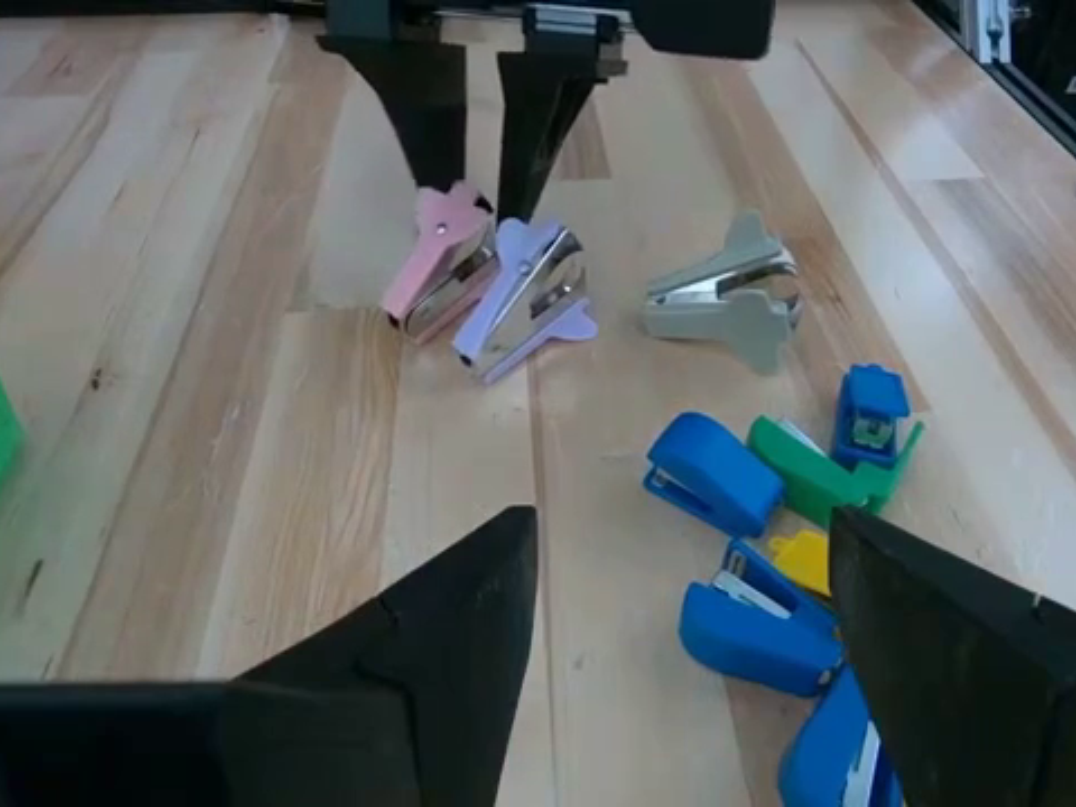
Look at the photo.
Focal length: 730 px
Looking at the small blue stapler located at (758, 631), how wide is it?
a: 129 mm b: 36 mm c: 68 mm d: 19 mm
b
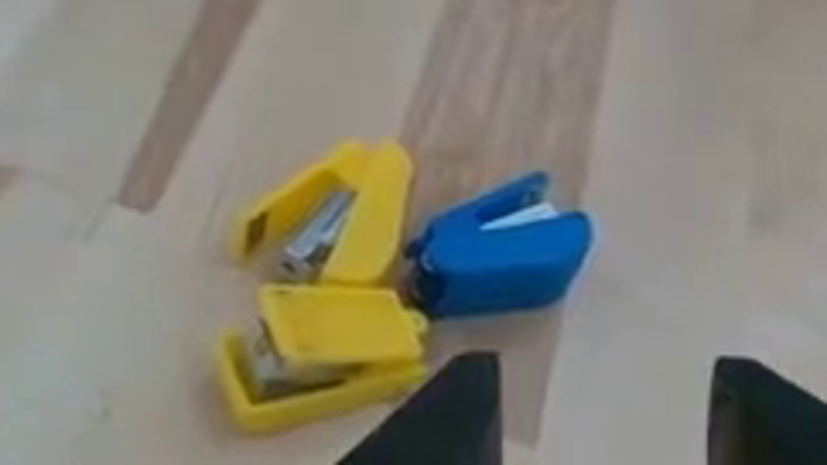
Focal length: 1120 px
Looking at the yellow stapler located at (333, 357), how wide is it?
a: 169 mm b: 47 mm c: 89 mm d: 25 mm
d
